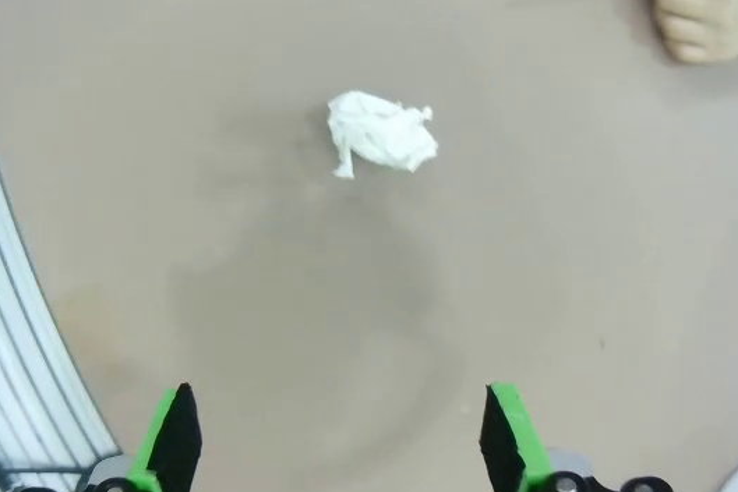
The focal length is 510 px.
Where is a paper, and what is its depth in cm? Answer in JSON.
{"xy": [371, 126], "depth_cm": 27.7}
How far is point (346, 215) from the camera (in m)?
0.308
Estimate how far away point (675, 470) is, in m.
0.366
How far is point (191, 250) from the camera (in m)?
0.300
